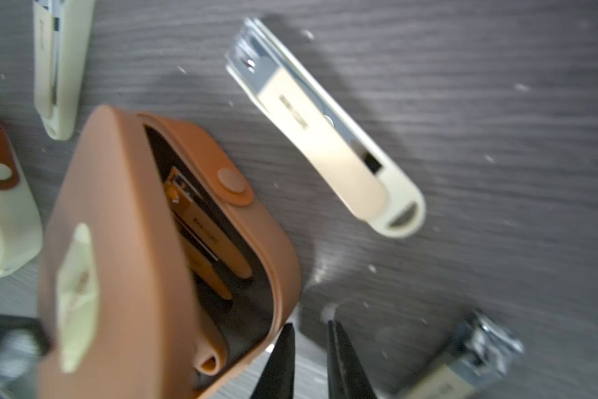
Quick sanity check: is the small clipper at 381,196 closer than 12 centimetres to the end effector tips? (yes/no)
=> Yes.
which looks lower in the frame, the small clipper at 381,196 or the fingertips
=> The fingertips.
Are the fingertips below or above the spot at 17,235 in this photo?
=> Below.
